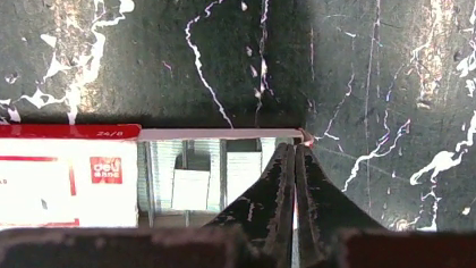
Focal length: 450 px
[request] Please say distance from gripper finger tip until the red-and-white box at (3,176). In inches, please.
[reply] 3.7 inches
